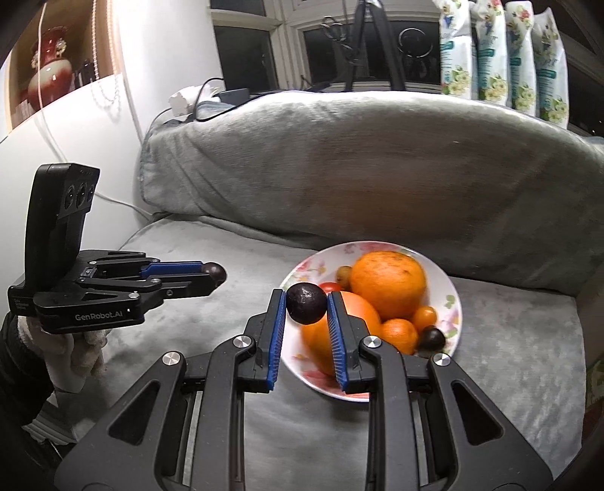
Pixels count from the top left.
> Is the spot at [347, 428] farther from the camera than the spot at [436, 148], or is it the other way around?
That's the spot at [436, 148].
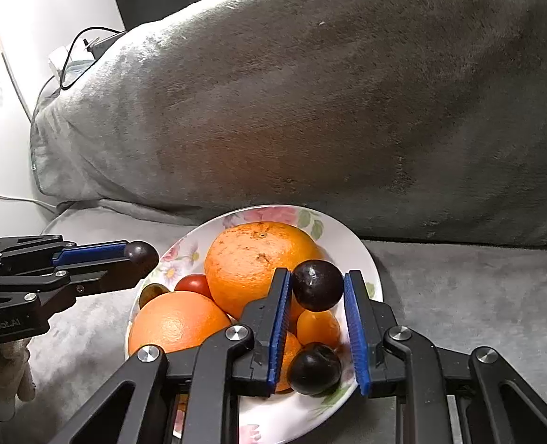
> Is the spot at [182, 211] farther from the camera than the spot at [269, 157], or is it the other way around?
That's the spot at [182, 211].
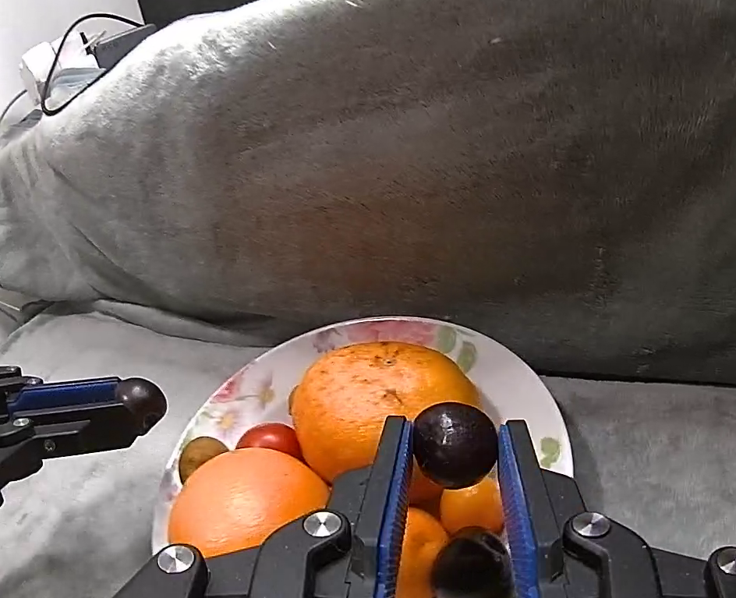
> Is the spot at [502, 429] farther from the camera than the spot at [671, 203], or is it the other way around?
That's the spot at [671, 203].
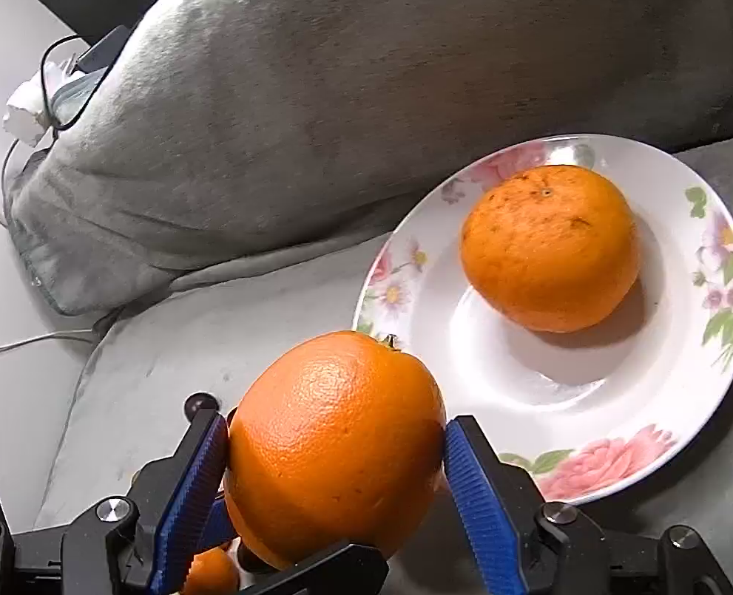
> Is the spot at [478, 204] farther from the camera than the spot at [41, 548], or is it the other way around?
That's the spot at [478, 204].
